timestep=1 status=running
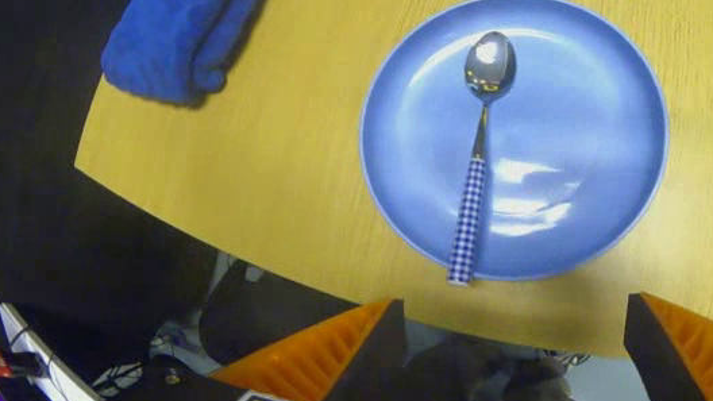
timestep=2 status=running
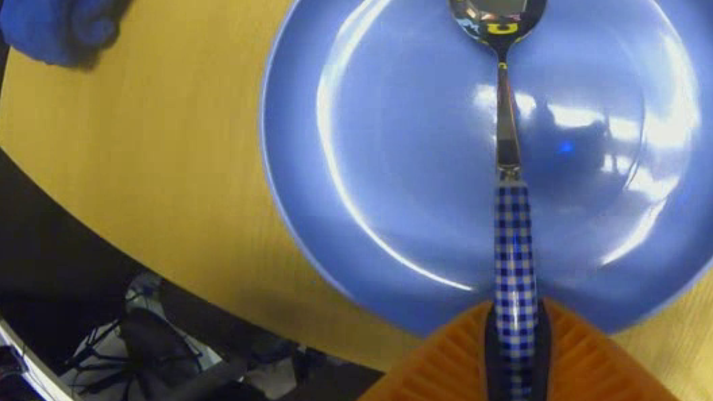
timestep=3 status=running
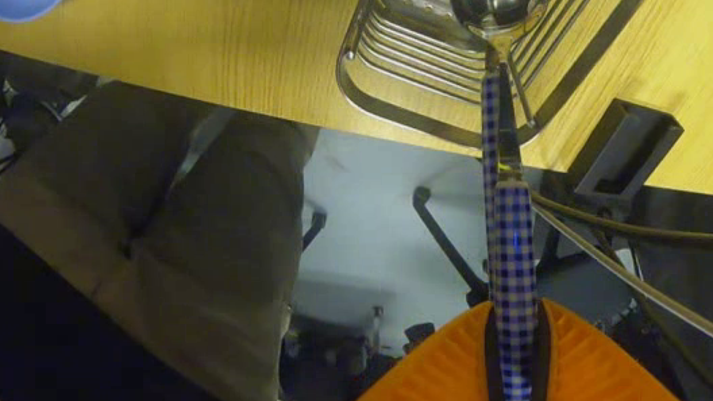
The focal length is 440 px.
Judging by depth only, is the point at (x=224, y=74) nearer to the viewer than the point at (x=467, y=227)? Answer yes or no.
Yes.

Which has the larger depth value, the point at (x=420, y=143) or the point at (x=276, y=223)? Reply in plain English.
The point at (x=276, y=223), I'd say.

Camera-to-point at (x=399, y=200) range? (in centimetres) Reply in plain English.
Roughly 144.4 centimetres from the viewpoint.

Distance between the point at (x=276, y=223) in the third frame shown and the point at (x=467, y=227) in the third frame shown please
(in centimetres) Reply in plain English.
I get 109.7 centimetres.

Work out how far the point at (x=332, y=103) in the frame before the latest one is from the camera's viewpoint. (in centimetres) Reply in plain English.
19.5 centimetres or so.

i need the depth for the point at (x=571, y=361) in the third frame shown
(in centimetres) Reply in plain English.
It's roughly 9.7 centimetres from the lens.

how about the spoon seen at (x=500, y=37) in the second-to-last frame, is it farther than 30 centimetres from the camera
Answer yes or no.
No.

